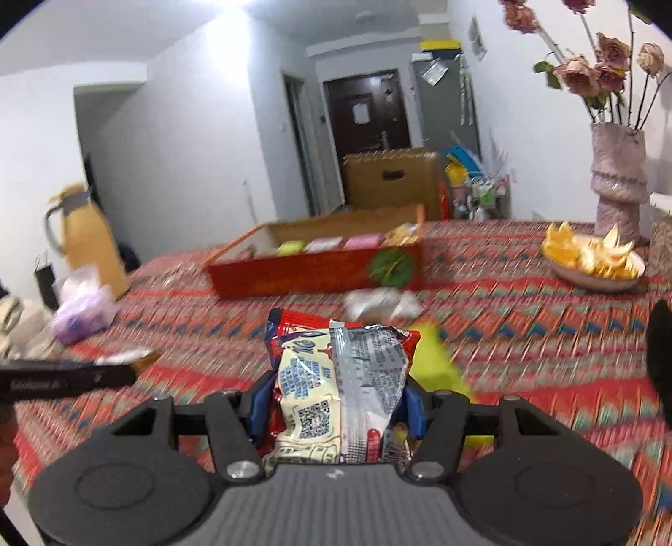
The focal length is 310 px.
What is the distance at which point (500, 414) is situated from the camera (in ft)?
0.237

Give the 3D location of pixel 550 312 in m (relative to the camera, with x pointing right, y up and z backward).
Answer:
(0.245, -0.039, -0.296)

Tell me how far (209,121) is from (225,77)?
48.7 cm

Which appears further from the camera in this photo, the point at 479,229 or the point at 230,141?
the point at 230,141

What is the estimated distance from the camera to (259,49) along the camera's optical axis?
2653mm

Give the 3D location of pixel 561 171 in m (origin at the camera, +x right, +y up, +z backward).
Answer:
(0.848, 0.411, -0.921)

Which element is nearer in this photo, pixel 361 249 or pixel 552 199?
pixel 361 249

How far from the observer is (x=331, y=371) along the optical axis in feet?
0.386

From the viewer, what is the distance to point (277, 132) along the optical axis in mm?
3055

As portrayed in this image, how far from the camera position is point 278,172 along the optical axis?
308.2 centimetres

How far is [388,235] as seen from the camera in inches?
23.14

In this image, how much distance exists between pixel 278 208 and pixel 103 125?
2968 millimetres

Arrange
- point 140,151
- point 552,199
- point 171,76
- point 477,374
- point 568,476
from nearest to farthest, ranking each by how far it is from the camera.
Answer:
point 568,476 → point 477,374 → point 552,199 → point 171,76 → point 140,151

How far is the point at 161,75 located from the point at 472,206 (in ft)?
11.394

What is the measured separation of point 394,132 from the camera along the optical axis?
4383mm

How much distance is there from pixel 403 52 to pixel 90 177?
4945 millimetres

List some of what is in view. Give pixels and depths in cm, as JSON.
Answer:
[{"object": "yellow thermos jug", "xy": [89, 240], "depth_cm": 57.1}, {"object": "box", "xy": [315, 274], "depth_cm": 42.1}]

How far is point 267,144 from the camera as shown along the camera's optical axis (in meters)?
2.875
